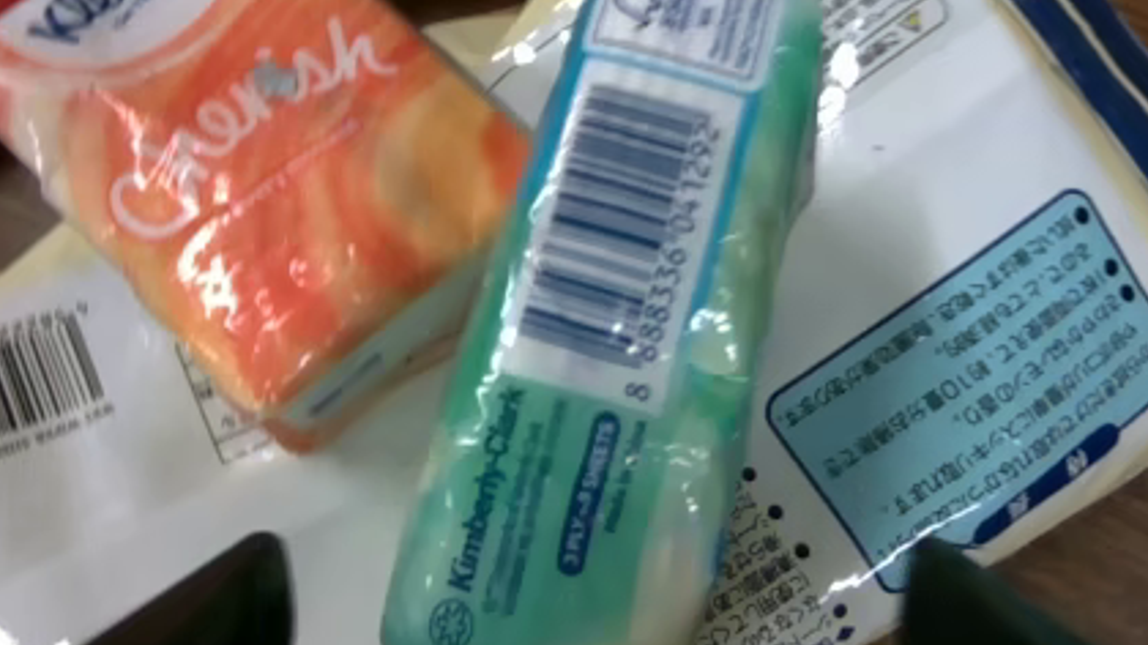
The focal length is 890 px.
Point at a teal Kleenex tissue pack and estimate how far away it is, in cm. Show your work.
Pixel: (558, 556)
Edges: (485, 285), (755, 355)
Apparent size = √((755 - 485)² + (355 - 285)²) = 279 px
Physical size ≈ 2.6 cm
Distance from the camera = focal length × physical size / apparent size = 890 × 2.6 / 279 = 8.3 cm
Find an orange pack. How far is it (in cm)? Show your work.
Pixel: (271, 154)
Edges: (120, 269), (400, 20)
Apparent size = √((400 - 120)² + (269 - 20)²) = 375 px
Physical size ≈ 5.0 cm
Distance from the camera = focal length × physical size / apparent size = 890 × 5.0 / 375 = 11.9 cm
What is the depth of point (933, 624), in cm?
8.5
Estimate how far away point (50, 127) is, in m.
0.12
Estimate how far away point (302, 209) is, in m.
0.11
